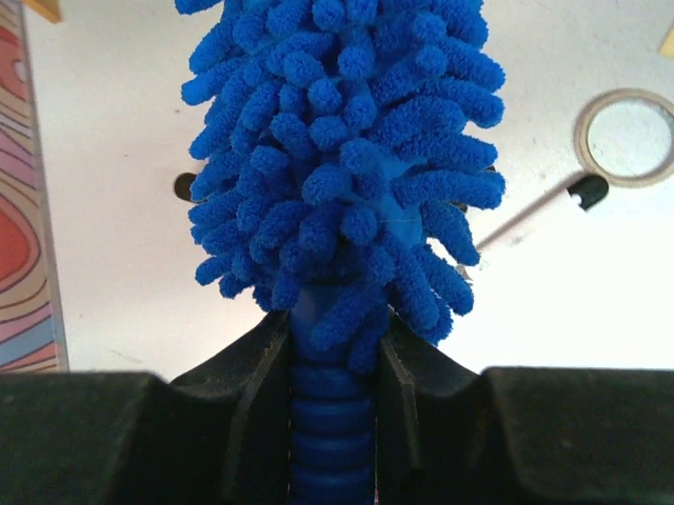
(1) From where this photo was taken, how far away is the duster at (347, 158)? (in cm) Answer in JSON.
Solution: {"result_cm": 9.7}
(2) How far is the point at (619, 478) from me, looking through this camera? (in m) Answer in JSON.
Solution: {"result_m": 0.029}
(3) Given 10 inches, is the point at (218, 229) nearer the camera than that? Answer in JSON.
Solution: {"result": true}
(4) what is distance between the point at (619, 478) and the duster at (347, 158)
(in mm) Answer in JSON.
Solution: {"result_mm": 80}
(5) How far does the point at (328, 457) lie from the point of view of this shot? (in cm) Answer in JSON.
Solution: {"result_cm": 10.3}
